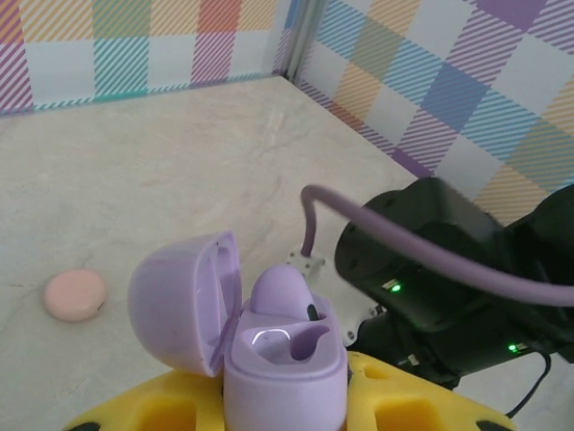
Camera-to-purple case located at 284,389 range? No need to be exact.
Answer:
57 millimeters
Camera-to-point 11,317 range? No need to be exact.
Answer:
338 millimeters
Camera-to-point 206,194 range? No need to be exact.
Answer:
520 millimeters
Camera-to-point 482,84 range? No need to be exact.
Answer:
665 millimeters
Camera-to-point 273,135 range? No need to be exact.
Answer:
669 millimeters
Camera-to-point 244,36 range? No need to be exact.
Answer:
764 millimeters
